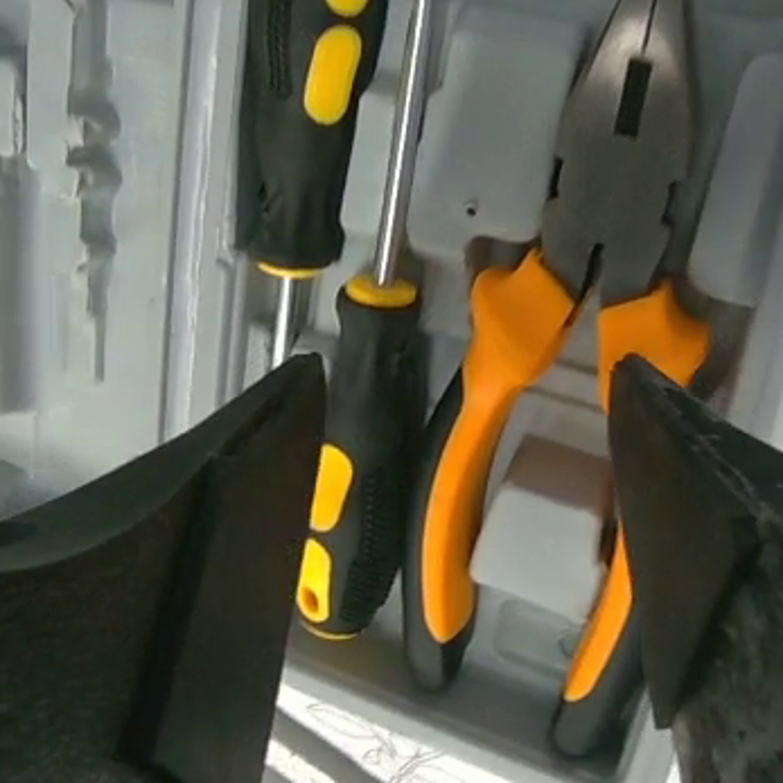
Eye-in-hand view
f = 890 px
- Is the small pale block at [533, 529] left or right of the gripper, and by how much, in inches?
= 0.6 right
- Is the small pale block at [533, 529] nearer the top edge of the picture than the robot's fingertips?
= no
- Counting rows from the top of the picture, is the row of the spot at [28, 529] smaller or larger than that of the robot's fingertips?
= larger
